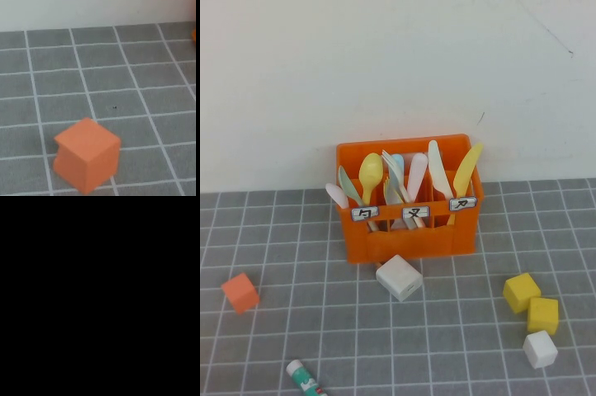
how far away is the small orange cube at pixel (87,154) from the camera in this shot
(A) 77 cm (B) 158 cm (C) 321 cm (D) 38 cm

(D)

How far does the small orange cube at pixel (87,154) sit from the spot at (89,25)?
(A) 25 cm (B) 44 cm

(A)

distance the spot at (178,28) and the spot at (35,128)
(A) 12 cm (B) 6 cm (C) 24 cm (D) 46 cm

(C)

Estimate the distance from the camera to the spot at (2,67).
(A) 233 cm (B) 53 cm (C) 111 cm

(B)

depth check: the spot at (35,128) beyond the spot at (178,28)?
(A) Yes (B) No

(B)

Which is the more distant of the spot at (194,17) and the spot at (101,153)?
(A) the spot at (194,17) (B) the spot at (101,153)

(A)

